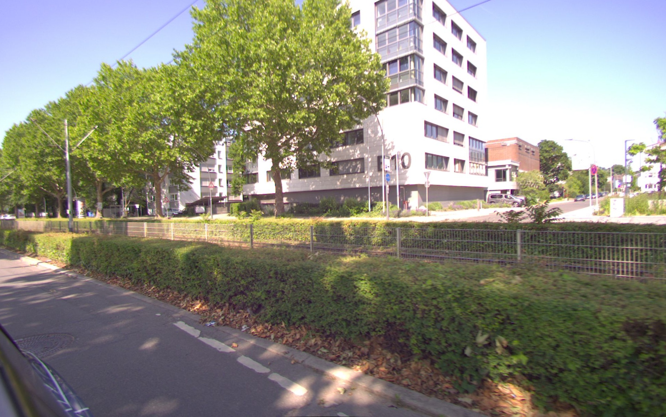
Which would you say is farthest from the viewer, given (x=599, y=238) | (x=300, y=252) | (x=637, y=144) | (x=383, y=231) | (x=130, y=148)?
(x=130, y=148)

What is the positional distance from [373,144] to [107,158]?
105 feet

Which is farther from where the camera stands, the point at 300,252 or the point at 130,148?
the point at 130,148

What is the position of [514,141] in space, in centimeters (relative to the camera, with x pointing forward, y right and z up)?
(6529, 3518, 1202)

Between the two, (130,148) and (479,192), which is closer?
(130,148)

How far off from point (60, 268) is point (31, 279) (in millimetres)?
1473

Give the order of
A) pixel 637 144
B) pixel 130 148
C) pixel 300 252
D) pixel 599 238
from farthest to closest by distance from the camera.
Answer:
pixel 130 148 > pixel 637 144 > pixel 300 252 > pixel 599 238

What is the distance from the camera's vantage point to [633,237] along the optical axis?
24.1ft

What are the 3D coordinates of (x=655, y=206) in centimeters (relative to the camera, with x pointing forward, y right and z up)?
(1865, 1763, 4)

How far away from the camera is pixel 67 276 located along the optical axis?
7.95m

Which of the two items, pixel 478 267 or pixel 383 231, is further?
pixel 383 231

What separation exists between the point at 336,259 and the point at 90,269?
5.98 m

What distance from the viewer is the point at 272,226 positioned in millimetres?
14699

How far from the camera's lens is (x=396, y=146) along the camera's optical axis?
120ft

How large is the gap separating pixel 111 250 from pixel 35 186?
8559cm

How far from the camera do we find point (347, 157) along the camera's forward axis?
40.9m

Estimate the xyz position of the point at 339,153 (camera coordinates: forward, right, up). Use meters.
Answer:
(41.72, 1.34, 6.30)

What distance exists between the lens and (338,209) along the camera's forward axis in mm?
34327

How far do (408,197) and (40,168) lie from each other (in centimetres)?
7626

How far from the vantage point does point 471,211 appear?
3489 cm

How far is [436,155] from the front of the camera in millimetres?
38964

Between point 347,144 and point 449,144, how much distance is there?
1206cm

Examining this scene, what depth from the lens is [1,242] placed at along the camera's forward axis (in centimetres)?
1630
